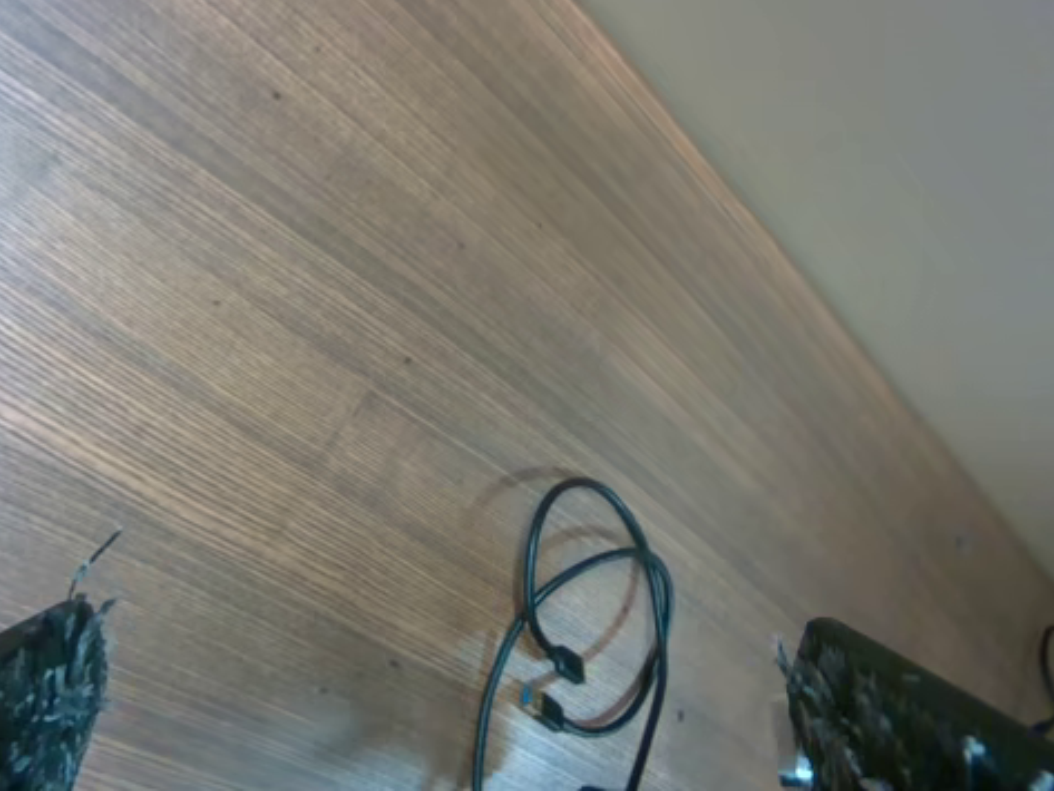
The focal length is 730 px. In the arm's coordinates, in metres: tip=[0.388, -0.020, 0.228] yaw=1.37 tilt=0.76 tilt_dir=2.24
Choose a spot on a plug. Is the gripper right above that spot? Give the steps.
Plug: pixel (569, 660)
Where the gripper would land: (147, 518)
Offset right in the image ≈ 0.233 m
Offset up in the image ≈ -0.088 m
Image right, in the arm's axes = (cos(yaw), sin(yaw)) = (cos(1.37), sin(1.37)) = (0.199, 0.980)
Image up, in the arm's axes = (-sin(yaw), cos(yaw)) = (-0.980, 0.199)
Move = offset right × image right + offset up × image up = 0.233 × (0.199, 0.980) + (-0.088) × (-0.980, 0.199) = (0.133, 0.211) m
Goal = tip + move = (0.388, -0.020) + (0.133, 0.211) = (0.521, 0.191) m
Distance to move = √(0.133² + 0.211²) = 0.249 m
Lined up (within 0.02 m)? 0.249 ≥ 0.02, so no
